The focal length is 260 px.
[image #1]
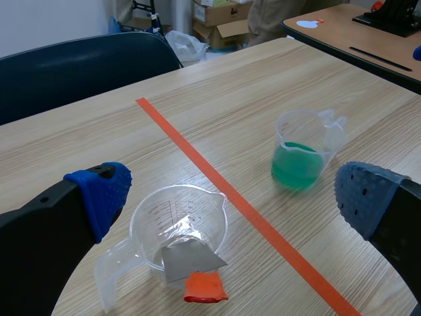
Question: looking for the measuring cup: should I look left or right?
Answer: right

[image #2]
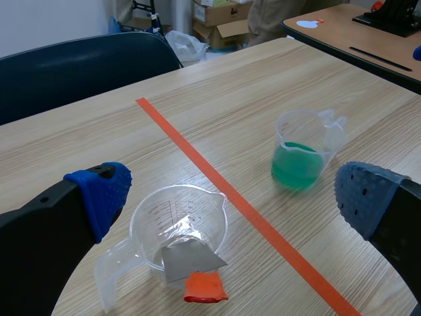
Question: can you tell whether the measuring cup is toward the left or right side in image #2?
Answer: right

